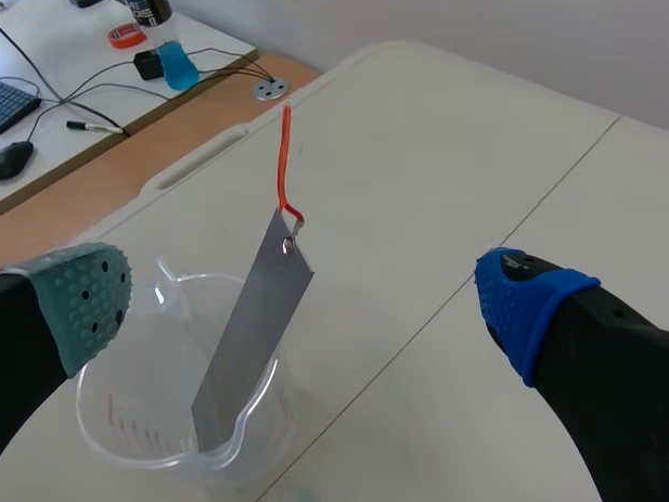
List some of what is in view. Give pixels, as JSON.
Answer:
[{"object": "metal plate", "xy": [253, 347]}]

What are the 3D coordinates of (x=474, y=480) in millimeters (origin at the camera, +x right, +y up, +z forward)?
(75, -123, 222)

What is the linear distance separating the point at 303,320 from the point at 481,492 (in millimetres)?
148

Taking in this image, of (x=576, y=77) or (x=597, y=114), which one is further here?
(x=576, y=77)

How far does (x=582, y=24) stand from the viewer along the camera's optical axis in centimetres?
46.1

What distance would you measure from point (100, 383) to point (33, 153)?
0.823 metres

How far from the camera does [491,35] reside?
0.548 metres

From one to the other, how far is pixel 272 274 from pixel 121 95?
90.3 cm

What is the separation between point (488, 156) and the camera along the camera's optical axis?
35.8 centimetres

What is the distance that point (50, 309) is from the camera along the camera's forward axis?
0.086 meters

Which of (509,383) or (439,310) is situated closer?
(509,383)

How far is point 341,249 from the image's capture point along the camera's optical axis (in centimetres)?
32.4

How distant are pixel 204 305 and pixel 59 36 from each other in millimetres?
1264

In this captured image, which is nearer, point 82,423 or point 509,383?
point 82,423

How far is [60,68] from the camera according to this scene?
1.015 meters

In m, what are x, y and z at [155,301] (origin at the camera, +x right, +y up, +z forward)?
(-0.095, -0.027, 0.225)

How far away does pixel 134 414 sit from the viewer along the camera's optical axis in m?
0.209

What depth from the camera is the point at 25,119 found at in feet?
2.943
